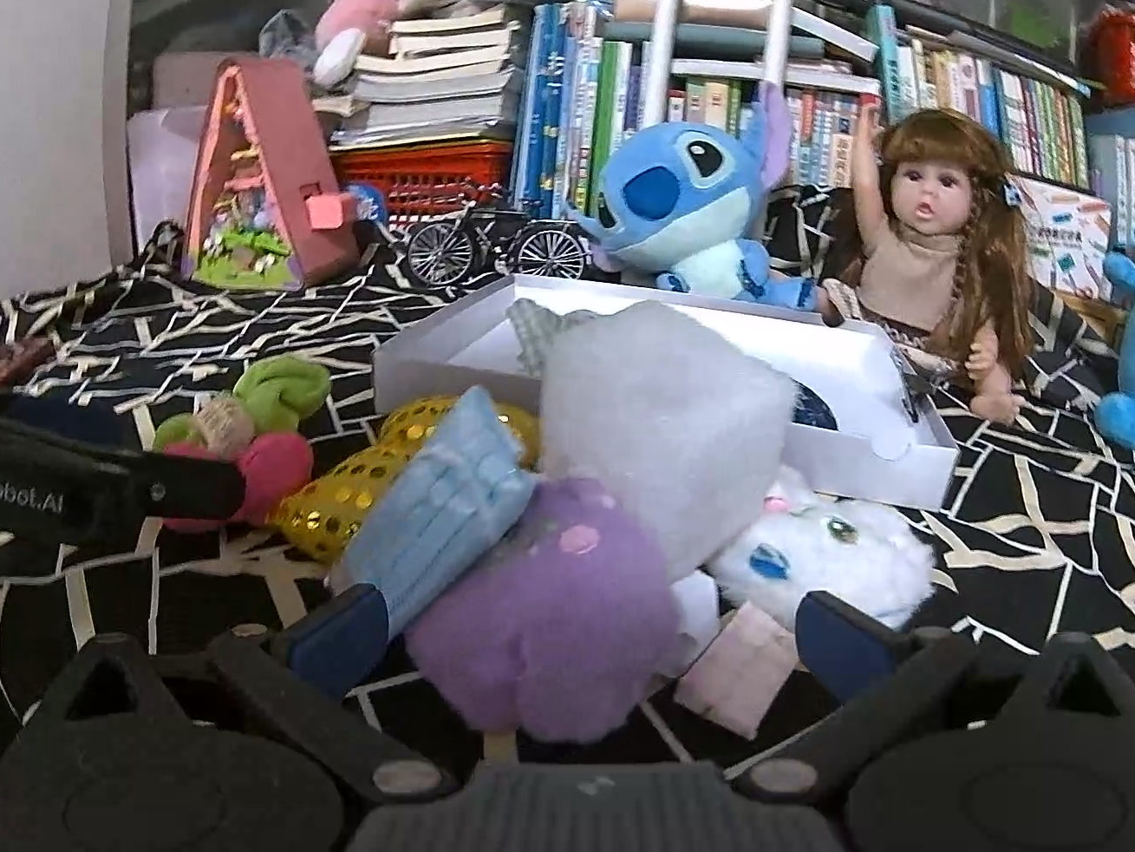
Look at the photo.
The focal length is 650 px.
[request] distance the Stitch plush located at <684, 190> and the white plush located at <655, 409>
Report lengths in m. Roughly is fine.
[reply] 0.36 m
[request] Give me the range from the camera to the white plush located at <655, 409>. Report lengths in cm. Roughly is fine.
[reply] 17 cm
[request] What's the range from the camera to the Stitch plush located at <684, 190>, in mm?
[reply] 478 mm
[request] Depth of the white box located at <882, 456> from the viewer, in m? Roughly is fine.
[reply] 0.28 m
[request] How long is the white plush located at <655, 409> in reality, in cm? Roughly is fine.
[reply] 8 cm
